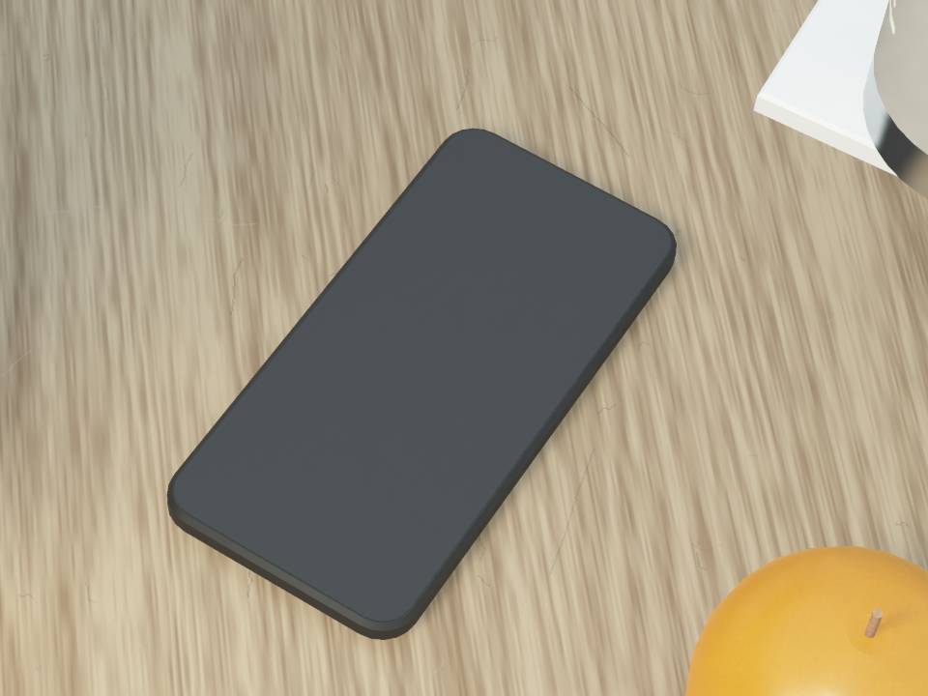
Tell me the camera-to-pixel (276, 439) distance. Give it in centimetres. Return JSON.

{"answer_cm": 76.4}

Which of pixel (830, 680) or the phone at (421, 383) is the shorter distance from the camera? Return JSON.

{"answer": "pixel (830, 680)"}

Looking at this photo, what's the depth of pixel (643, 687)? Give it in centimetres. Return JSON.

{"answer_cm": 73.8}

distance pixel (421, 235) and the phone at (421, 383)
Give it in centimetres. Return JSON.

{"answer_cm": 5.1}

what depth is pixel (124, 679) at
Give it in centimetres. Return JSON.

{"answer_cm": 72.9}

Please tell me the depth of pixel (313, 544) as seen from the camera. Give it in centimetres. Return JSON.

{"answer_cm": 74.6}

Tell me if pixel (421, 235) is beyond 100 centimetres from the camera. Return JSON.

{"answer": false}

